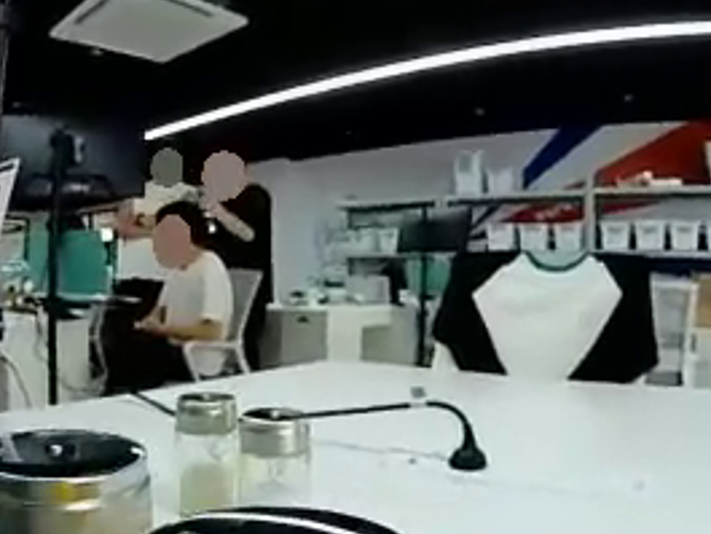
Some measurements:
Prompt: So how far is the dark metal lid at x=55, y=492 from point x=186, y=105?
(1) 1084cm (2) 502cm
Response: (2)

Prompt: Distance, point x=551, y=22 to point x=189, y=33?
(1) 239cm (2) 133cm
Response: (1)

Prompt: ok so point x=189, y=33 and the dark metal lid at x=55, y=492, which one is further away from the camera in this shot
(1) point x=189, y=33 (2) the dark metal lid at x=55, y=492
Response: (1)

